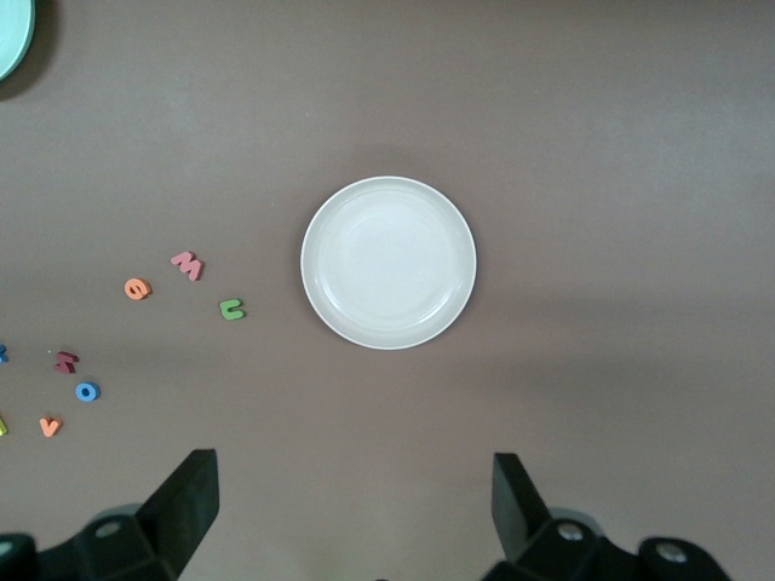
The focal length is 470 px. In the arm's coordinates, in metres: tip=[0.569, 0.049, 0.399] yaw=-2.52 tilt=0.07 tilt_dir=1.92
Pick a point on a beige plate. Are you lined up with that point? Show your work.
Beige plate: at (388, 262)
Going straight down, the gripper lands at: (384, 281)
Gap right in the image ≈ 0.005 m
Gap up in the image ≈ 0.024 m
Image right, in the arm's axes = (cos(yaw), sin(yaw)) = (cos(-2.52), sin(-2.52)) = (-0.813, -0.582)
Image up, in the arm's axes = (-sin(yaw), cos(yaw)) = (0.582, -0.813)
Move = gap right × image right + gap up × image up = 0.005 × (-0.813, -0.582) + 0.024 × (0.582, -0.813) = (0.010, -0.022) m
Goal = tip + move = (0.569, 0.049) + (0.010, -0.022) = (0.579, 0.027) m
Distance to move = √(0.010² + (-0.022)²) = 0.024 m
Lined up (within 0.02 m)? 0.024 ≥ 0.02, so no
